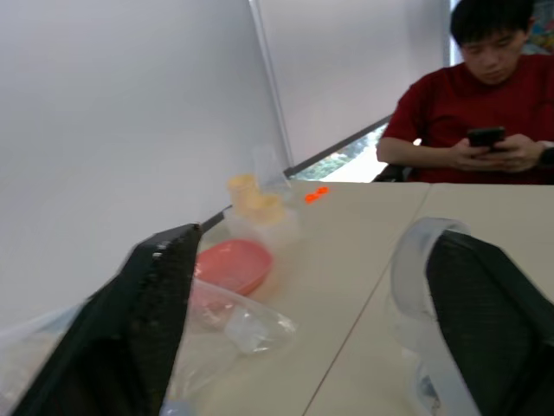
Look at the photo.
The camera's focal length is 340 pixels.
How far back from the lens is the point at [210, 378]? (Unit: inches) 14.6 in
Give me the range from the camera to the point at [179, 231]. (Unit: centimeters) 9.3 cm
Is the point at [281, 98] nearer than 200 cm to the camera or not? yes
